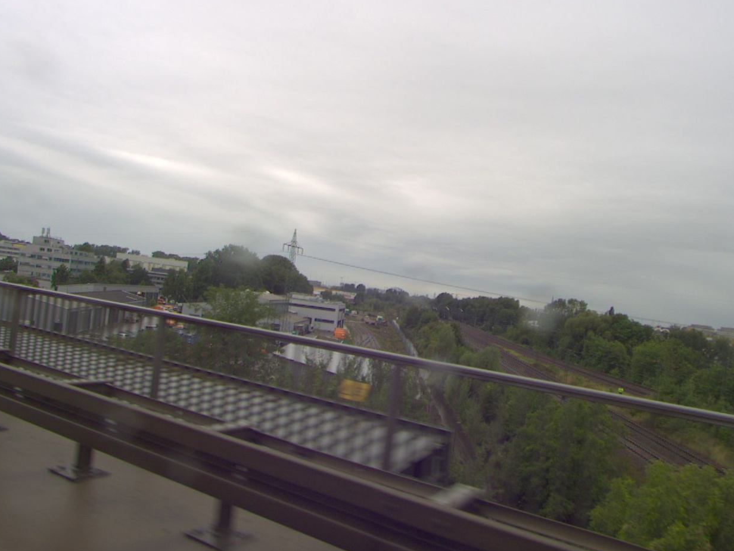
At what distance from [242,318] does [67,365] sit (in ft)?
107

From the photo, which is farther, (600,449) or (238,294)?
(600,449)

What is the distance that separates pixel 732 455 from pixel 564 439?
923 inches

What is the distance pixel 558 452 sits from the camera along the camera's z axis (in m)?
44.5

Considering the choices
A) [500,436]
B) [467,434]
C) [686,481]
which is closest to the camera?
[686,481]

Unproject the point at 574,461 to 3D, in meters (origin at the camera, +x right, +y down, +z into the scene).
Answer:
(15.81, 13.61, 43.75)

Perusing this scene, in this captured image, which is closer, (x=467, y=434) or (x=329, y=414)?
(x=329, y=414)

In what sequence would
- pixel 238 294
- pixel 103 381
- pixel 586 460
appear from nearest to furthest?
1. pixel 103 381
2. pixel 238 294
3. pixel 586 460

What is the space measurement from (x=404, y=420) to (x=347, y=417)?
4167 mm

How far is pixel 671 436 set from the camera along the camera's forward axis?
66660 millimetres

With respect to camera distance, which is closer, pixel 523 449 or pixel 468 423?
pixel 523 449

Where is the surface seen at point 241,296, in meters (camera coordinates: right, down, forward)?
(-7.99, 1.31, 37.76)

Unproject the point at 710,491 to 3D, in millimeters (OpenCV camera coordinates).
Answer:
(16091, 9683, 26719)

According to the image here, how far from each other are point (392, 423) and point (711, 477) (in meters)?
15.2

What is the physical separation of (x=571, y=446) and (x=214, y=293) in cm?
2881

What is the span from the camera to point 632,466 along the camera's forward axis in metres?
49.1

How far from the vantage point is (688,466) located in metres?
27.8

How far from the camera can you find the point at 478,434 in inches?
2589

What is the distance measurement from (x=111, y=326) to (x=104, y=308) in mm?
180

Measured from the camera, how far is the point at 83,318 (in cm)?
558

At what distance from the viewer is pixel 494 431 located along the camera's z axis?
236 feet

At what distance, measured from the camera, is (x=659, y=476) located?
28.0m

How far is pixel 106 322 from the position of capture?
5.40 meters
